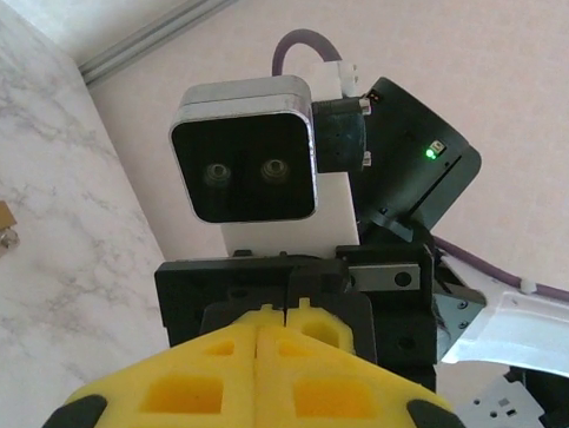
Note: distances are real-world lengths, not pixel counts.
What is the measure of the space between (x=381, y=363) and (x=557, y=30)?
854 millimetres

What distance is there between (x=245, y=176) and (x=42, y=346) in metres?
0.318

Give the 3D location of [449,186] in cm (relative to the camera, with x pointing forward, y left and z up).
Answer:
(24.3, -8.4, 1.4)

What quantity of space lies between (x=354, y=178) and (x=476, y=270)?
0.150m

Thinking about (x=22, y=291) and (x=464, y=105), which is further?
(x=464, y=105)

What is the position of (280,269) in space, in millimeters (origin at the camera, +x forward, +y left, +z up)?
(162, 1, -19)

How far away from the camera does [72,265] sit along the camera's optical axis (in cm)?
47.6

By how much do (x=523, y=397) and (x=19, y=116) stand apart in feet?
1.974

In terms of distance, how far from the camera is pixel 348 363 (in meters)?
0.075

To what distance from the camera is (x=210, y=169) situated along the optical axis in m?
0.142

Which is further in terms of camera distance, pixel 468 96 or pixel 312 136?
pixel 468 96

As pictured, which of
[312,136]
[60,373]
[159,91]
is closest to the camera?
[312,136]

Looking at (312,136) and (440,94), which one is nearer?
(312,136)

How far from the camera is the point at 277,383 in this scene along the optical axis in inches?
2.68

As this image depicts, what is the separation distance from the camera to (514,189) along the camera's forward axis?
0.783m

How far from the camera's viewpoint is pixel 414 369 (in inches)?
6.88

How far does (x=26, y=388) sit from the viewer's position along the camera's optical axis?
1.078ft

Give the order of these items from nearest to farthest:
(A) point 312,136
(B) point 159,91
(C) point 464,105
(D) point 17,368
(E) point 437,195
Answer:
(A) point 312,136
(E) point 437,195
(D) point 17,368
(C) point 464,105
(B) point 159,91

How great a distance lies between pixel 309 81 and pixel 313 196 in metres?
0.039

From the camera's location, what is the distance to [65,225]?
1.658 feet

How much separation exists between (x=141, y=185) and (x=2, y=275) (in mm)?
491

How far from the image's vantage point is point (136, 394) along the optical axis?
0.209ft

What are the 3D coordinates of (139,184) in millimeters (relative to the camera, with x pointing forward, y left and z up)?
(844, 271, 55)
